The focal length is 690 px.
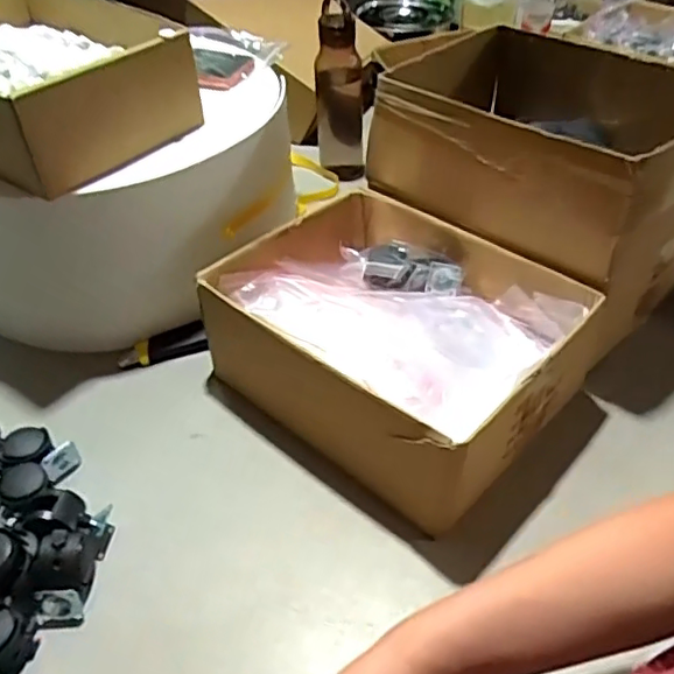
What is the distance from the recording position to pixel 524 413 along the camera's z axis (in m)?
0.57

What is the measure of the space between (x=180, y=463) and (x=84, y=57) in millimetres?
469

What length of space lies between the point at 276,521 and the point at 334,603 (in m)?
0.09

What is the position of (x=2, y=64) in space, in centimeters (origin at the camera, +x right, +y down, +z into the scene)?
(-33.6, -27.5, 69.5)

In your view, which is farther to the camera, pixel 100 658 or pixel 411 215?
pixel 411 215

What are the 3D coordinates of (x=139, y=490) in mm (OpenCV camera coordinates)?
(-186, 144, 656)

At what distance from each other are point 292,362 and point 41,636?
289mm

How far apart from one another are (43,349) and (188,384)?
19.1 centimetres

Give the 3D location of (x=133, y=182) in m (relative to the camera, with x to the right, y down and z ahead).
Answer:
(-0.209, -0.159, 0.709)

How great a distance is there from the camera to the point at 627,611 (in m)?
0.40

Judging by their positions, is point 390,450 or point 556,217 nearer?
point 390,450

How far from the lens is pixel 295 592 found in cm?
56.5

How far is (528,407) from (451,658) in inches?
9.70

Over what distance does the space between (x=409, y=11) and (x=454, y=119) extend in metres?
0.86

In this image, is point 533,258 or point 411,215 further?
point 411,215

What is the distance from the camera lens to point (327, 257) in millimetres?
799

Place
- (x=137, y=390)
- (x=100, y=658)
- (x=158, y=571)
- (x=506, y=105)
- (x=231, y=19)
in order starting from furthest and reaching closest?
(x=231, y=19), (x=506, y=105), (x=137, y=390), (x=158, y=571), (x=100, y=658)

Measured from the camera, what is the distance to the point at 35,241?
2.258 feet

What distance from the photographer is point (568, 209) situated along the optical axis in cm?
60.5

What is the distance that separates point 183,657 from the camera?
0.54 metres

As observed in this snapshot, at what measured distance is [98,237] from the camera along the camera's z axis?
701 mm

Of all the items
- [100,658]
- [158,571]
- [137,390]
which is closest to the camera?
[100,658]

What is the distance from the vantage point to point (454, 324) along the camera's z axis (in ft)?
2.17
